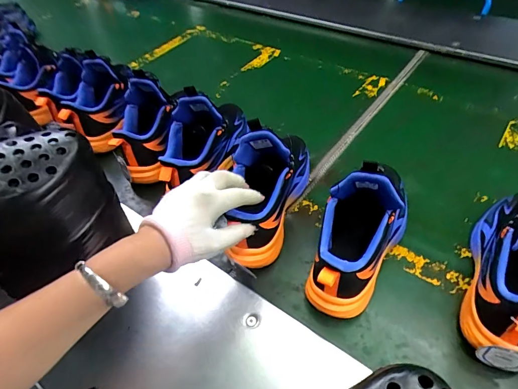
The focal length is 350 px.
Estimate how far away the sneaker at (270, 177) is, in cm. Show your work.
Edge pixels: (295, 135), (242, 266)
Actual size across the line of sight ≈ 21.2 cm
Apparent size = √((295 - 242)² + (266 - 135)²) = 141 px
Depth = focal length · actual size / apparent size = 350 · 21.2 / 141 = 52.6 cm
